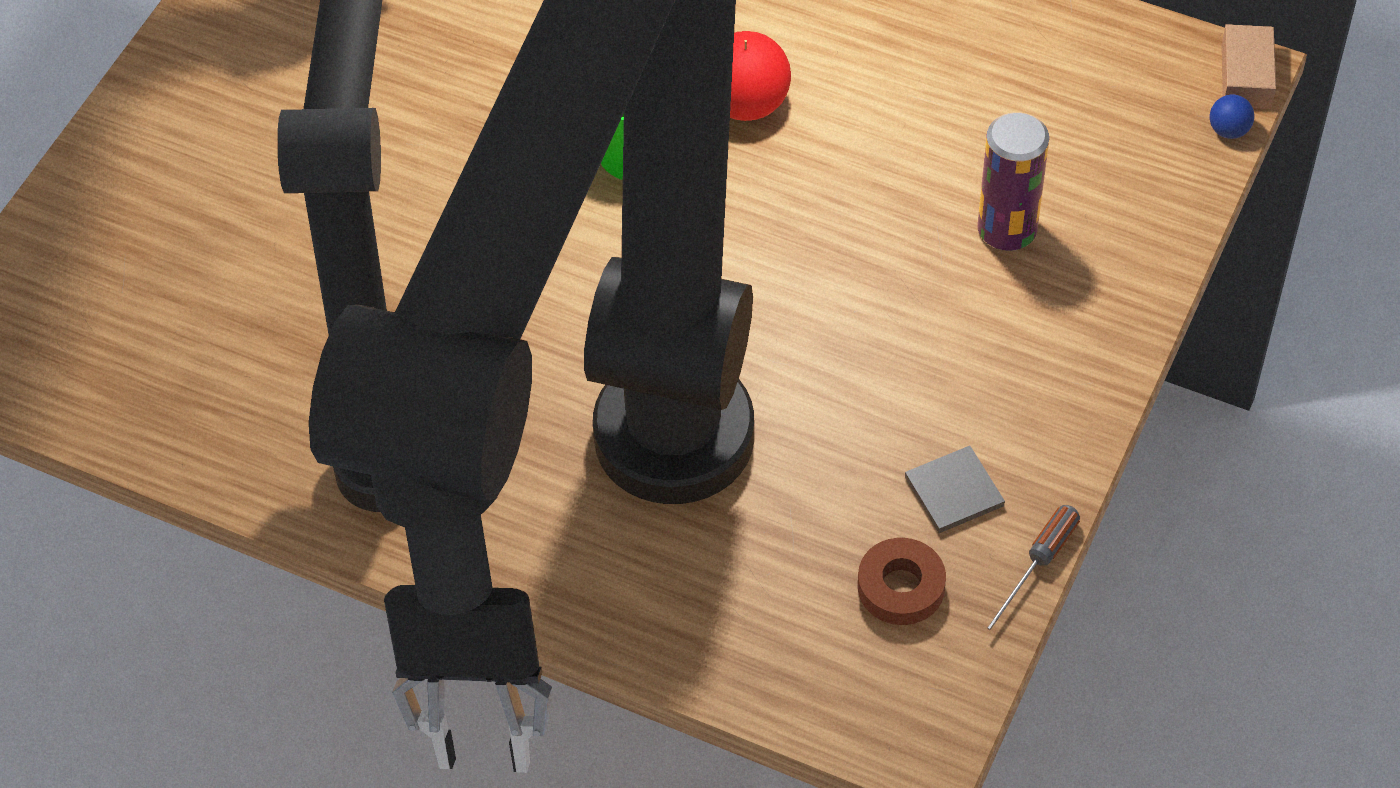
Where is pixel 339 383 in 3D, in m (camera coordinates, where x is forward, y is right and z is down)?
(1.718, -0.220, -0.006)

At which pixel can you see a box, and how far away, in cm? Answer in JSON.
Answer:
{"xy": [1249, 64], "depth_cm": 255.7}

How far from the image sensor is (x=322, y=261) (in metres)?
2.131

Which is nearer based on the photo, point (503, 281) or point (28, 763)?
point (503, 281)

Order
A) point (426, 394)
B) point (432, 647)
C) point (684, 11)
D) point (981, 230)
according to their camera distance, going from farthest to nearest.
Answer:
1. point (981, 230)
2. point (684, 11)
3. point (432, 647)
4. point (426, 394)

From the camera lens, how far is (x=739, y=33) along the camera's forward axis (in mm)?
2537

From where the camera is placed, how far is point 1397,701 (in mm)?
3121

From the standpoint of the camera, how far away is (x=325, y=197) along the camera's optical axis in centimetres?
207.4

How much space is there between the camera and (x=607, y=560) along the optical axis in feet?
7.580

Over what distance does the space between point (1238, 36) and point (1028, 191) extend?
310 mm

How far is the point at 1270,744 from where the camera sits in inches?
121.84

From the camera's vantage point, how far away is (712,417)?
2311 millimetres

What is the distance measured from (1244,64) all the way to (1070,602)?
84.1 centimetres

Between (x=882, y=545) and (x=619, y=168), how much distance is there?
17.95 inches

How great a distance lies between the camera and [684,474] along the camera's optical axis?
7.593ft

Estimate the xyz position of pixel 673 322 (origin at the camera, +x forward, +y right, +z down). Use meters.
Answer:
(2.186, -0.021, -0.056)

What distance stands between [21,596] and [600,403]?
114.1cm

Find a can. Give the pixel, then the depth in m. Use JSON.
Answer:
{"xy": [1012, 181], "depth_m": 2.395}

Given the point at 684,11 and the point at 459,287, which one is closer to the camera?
the point at 459,287
